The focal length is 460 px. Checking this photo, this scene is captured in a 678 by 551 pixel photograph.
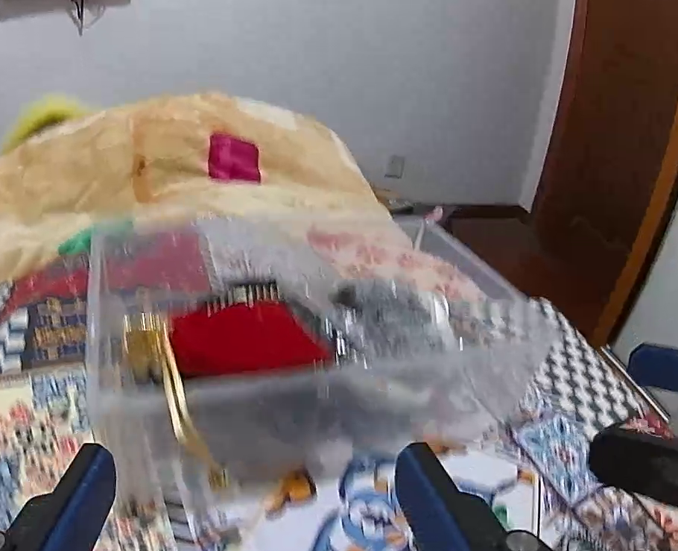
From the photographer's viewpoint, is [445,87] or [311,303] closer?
[311,303]

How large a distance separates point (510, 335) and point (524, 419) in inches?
2.48

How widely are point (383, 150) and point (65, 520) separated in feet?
6.108

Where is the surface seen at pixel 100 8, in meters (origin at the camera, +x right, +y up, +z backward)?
(-0.671, 0.848, -1.089)

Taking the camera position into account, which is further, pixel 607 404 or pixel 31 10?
pixel 31 10

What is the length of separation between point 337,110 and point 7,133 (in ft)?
3.816

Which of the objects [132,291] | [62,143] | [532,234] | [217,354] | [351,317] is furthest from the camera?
[532,234]

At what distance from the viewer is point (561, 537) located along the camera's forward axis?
210 mm

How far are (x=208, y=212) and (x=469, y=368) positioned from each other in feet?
1.385

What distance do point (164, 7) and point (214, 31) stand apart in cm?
18.5

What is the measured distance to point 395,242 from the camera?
1.206ft

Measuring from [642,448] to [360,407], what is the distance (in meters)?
0.131

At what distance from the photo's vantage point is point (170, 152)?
25.26 inches

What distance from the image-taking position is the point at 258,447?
19.2cm

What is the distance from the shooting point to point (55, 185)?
57.3cm

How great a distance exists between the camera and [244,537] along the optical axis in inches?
7.18

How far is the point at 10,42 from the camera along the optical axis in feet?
3.273

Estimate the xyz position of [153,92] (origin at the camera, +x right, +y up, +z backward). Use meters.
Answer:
(-0.572, 0.611, -1.319)

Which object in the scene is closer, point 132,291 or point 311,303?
point 311,303

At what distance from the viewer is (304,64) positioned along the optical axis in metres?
1.496

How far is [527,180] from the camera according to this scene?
7.481 ft

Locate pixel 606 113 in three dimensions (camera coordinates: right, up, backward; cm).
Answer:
(123.4, 75.1, -172.8)

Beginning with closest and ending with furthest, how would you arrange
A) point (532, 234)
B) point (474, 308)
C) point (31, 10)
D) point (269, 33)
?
1. point (474, 308)
2. point (31, 10)
3. point (269, 33)
4. point (532, 234)
